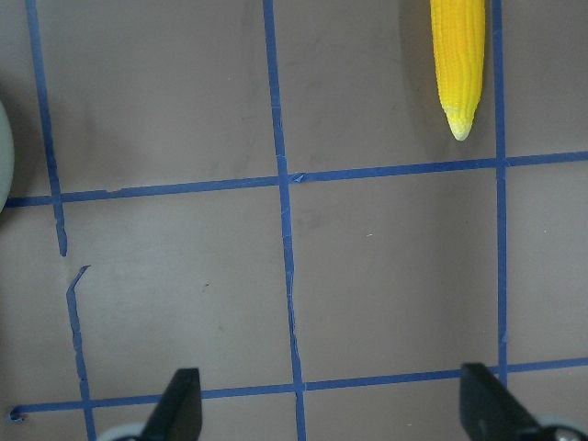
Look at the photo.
Euclidean distance, fingertips → the corn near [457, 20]?
370 mm
